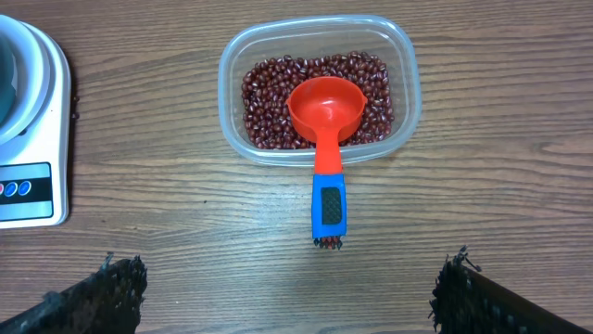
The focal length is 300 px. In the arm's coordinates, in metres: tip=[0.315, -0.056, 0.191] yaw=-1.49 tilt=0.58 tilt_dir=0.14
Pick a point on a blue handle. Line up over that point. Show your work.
Blue handle: at (328, 207)
Going straight down, the gripper lands at: (303, 232)
Error right in the image: about 0.018 m
Error up in the image: about 0.023 m
Image right, in the arm's axes = (cos(yaw), sin(yaw)) = (cos(-1.49), sin(-1.49)) = (0.081, -0.997)
Image up, in the arm's axes = (-sin(yaw), cos(yaw)) = (0.997, 0.081)
Move = error right * image right + error up * image up = 0.018 * (0.081, -0.997) + 0.023 * (0.997, 0.081) = (0.024, -0.016) m
Goal = tip + move = (0.315, -0.056) + (0.024, -0.016) = (0.339, -0.072) m
Length of the move = sqrt(0.024^2 + (-0.016)^2) = 0.029 m
Lined up to begin with (within 0.02 m)? 0.029 >= 0.02, so no
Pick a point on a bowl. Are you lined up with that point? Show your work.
Bowl: at (318, 36)
Going straight down, the gripper lands at: (303, 232)
Error right in the image: about 0.012 m
Error up in the image: about 0.167 m
Image right, in the arm's axes = (cos(yaw), sin(yaw)) = (cos(-1.49), sin(-1.49)) = (0.081, -0.997)
Image up, in the arm's axes = (-sin(yaw), cos(yaw)) = (0.997, 0.081)
Move = error right * image right + error up * image up = 0.012 * (0.081, -0.997) + 0.167 * (0.997, 0.081) = (0.167, 0.002) m
Goal = tip + move = (0.315, -0.056) + (0.167, 0.002) = (0.482, -0.054) m
Length of the move = sqrt(0.167^2 + 0.002^2) = 0.167 m
Lined up (within 0.02 m)? 0.167 >= 0.02, so no
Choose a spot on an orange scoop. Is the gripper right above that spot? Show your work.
Orange scoop: at (326, 101)
Going straight down, the gripper lands at: (303, 232)
Error right in the image: about 0.022 m
Error up in the image: about 0.123 m
Image right, in the arm's axes = (cos(yaw), sin(yaw)) = (cos(-1.49), sin(-1.49)) = (0.081, -0.997)
Image up, in the arm's axes = (-sin(yaw), cos(yaw)) = (0.997, 0.081)
Move = error right * image right + error up * image up = 0.022 * (0.081, -0.997) + 0.123 * (0.997, 0.081) = (0.124, -0.012) m
Goal = tip + move = (0.315, -0.056) + (0.124, -0.012) = (0.439, -0.068) m
Length of the move = sqrt(0.124^2 + (-0.012)^2) = 0.125 m
Lined up (within 0.02 m)? 0.125 >= 0.02, so no
